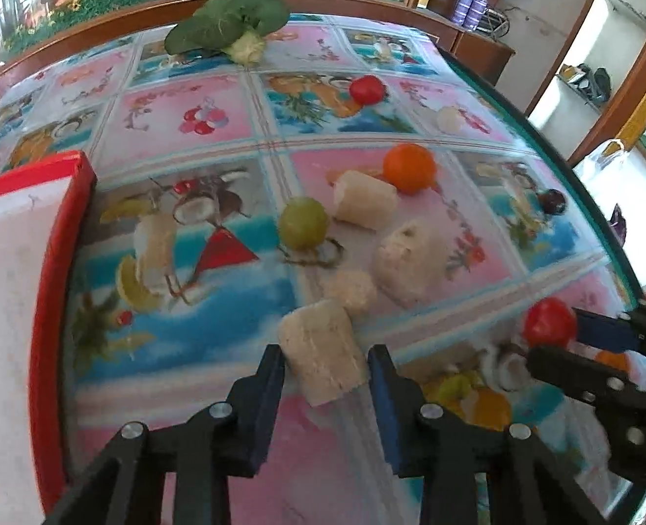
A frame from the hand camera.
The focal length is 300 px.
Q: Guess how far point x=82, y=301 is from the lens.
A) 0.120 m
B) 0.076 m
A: A
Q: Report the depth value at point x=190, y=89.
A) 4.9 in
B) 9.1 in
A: B
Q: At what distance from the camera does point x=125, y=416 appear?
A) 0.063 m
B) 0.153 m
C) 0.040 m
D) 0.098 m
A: D
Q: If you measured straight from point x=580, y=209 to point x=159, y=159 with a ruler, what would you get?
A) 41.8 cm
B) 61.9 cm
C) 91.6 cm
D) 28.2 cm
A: A
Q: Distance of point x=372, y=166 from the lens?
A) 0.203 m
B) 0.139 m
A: A
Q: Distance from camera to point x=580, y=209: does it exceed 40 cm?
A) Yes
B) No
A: B
